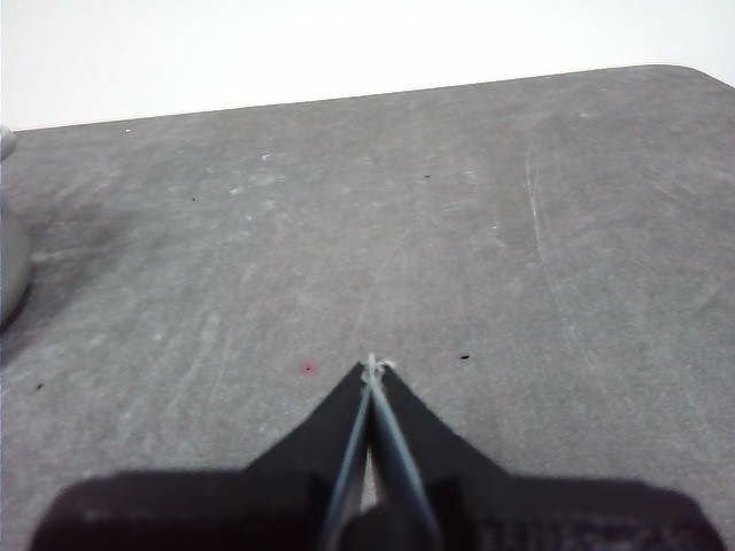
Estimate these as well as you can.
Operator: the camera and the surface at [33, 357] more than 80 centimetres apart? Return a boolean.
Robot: false
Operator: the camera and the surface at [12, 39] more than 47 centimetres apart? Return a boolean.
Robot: true
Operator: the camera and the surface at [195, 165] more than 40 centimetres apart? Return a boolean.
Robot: true
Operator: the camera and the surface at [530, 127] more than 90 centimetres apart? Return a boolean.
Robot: false
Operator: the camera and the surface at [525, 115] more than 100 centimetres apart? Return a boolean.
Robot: false
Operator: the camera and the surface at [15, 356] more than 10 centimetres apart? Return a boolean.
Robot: true
